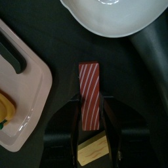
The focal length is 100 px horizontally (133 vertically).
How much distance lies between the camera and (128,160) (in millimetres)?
65

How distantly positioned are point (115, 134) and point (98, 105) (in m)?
0.037

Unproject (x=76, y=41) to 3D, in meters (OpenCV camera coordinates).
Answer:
(-0.010, -0.044, 0.141)

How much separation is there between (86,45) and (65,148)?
0.334 feet

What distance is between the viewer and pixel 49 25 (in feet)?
0.459

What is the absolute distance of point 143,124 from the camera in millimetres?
73

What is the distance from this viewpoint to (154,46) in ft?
0.328

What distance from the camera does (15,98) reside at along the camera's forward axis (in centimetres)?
17.5

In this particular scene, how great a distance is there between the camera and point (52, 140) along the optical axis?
0.071 m

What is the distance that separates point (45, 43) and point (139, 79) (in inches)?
5.41

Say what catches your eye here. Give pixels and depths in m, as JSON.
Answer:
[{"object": "white round bowl", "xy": [111, 20], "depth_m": 0.111}, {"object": "black table", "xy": [52, 39], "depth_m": 0.144}, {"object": "pink plastic board", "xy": [26, 98], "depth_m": 0.172}]

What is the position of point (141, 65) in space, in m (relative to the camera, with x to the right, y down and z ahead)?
(0.077, -0.018, 0.137)

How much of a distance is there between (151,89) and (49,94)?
0.152 m

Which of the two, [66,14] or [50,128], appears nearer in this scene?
[50,128]

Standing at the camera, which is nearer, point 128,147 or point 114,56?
point 128,147

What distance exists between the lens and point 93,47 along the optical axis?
0.139 meters

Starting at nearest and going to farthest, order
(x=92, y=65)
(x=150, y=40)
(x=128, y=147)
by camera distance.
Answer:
(x=128, y=147), (x=150, y=40), (x=92, y=65)

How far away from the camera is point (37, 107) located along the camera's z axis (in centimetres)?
16.9
